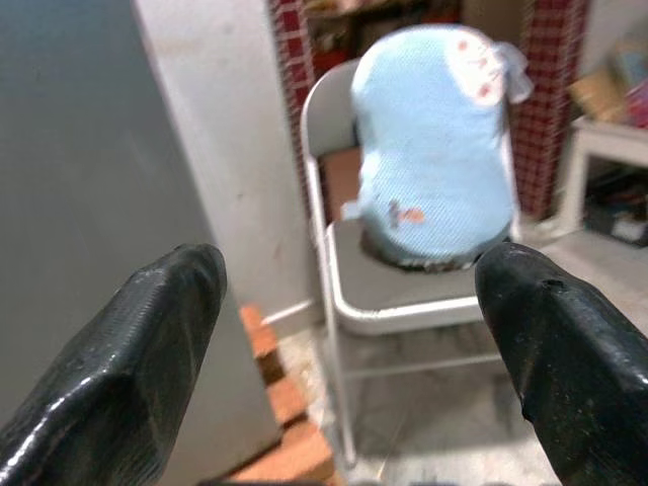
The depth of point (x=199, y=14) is 81.5 centimeters.
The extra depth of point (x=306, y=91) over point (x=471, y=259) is 18.4 centimeters.
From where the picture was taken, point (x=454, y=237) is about 74.6 centimeters away.
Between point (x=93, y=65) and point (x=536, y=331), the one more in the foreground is point (x=536, y=331).
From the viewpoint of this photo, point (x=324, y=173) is 102.0 centimeters away.
